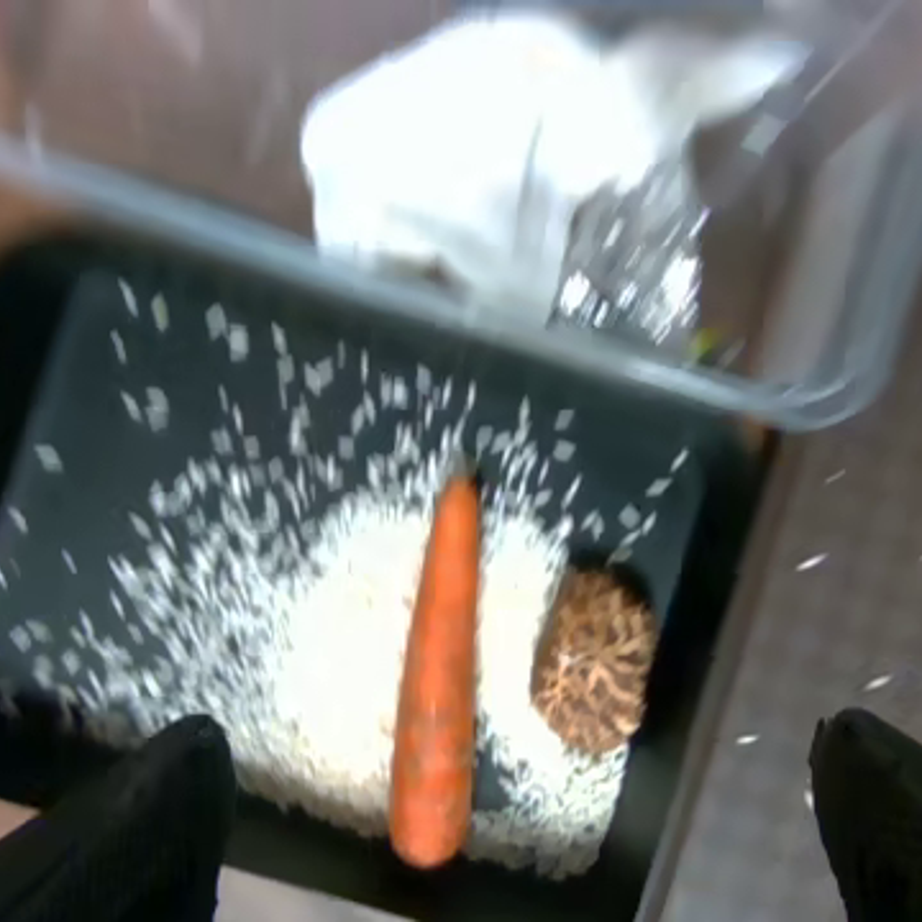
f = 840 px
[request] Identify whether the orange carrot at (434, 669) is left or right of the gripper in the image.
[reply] Left for the orange carrot at (434, 669).
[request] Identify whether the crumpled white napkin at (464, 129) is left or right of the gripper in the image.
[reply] Left for the crumpled white napkin at (464, 129).
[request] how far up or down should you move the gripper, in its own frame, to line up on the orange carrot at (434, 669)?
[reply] The gripper should go 4.8 in down.
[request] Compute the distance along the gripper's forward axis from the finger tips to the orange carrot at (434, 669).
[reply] Around 6.2 in forward.
